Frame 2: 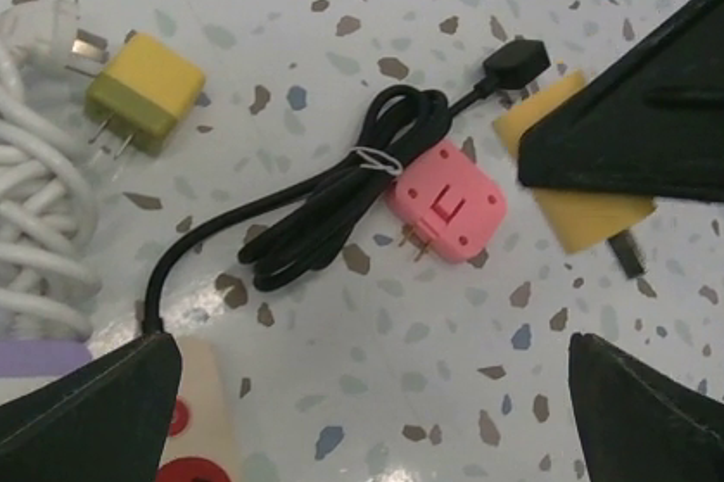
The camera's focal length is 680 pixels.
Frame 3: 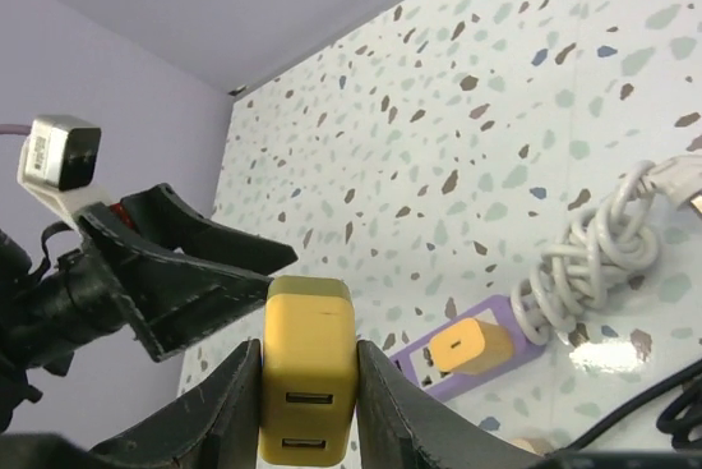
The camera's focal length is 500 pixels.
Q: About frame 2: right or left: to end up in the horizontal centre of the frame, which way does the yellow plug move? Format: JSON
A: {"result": "right"}
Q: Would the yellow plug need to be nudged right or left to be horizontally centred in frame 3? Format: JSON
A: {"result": "left"}
